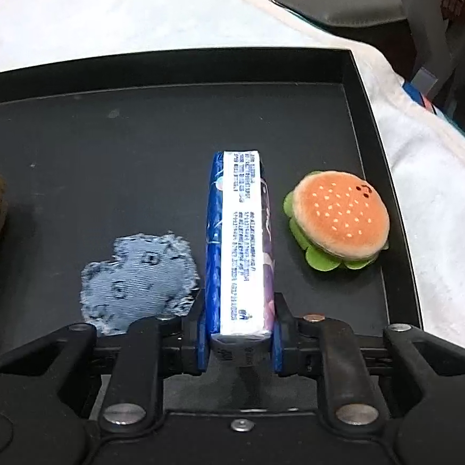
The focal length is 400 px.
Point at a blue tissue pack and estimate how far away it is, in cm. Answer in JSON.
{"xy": [242, 242], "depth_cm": 11.6}
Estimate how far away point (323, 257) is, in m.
0.207
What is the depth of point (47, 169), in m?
0.274
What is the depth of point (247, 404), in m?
0.176
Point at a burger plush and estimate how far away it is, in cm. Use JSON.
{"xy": [338, 221], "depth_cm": 20.2}
